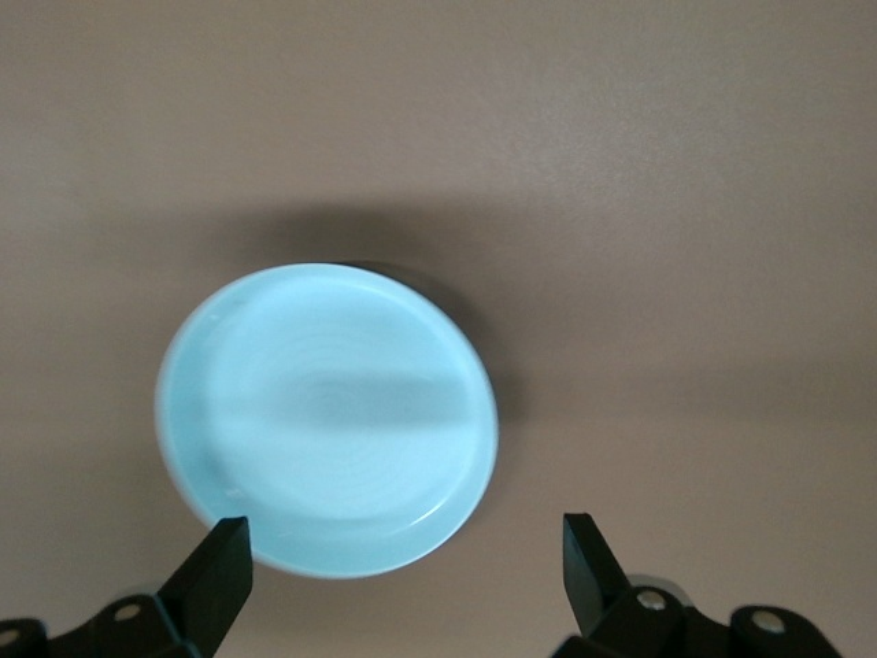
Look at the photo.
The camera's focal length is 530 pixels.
Q: From this vantage point, how far off is the plate near (326, 407)? Answer in a sentence.
A: Seen from the camera, the plate near (326, 407) lies at a depth of 29.0 cm.
Q: What left/right and up/down correction puts the plate near (326, 407) dead ahead of the jaws? Answer in a sentence.
A: The horizontal and vertical correction to target the plate near (326, 407) is 5.1 cm left and 0.3 cm up.
